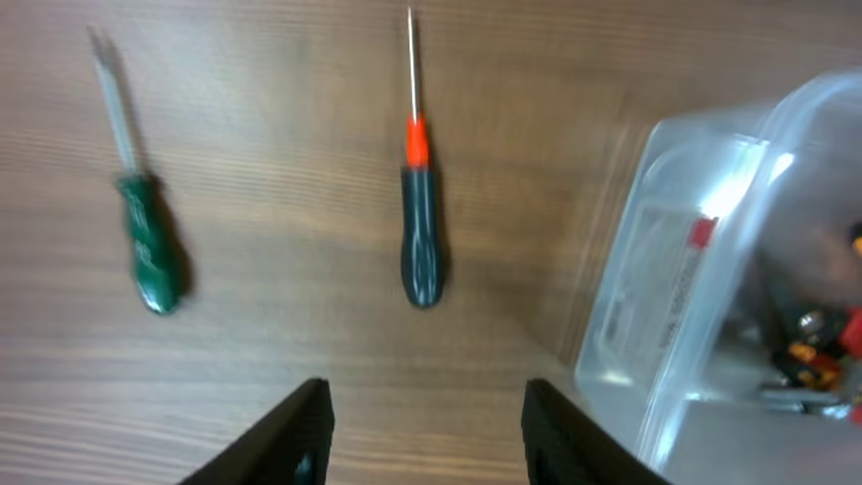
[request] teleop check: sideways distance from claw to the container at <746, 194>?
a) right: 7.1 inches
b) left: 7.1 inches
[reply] a)
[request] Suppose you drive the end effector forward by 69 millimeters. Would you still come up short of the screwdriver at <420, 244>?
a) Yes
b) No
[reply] a)
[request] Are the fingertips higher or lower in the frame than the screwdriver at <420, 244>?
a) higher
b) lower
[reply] b)
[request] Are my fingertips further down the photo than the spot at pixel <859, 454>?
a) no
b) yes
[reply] a)
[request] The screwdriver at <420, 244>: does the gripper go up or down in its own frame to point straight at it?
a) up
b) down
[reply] b)
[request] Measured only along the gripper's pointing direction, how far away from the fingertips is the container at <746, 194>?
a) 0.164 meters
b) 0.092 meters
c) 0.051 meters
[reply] a)
